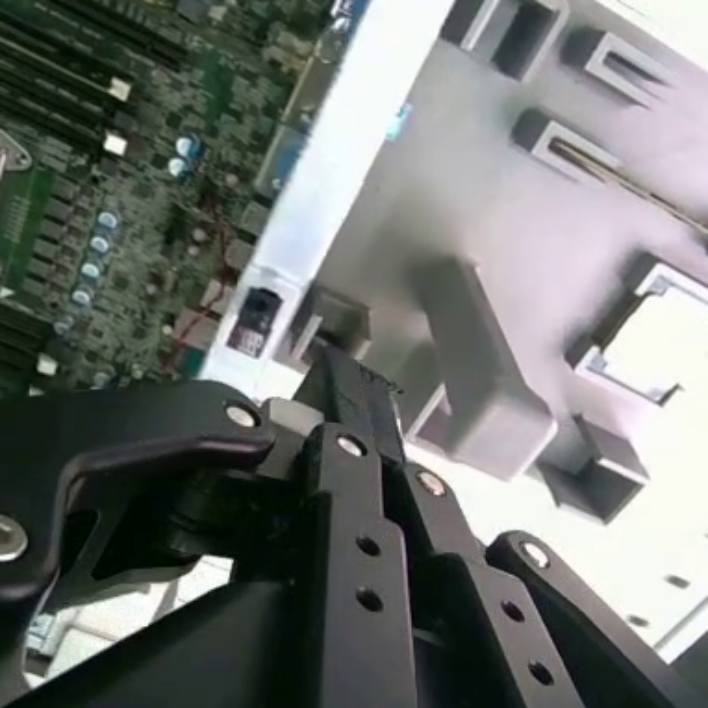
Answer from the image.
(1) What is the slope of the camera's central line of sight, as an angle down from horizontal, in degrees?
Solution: About 63 degrees.
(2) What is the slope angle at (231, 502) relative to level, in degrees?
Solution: About 22 degrees.
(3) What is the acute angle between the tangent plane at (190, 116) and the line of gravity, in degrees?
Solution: About 86 degrees.
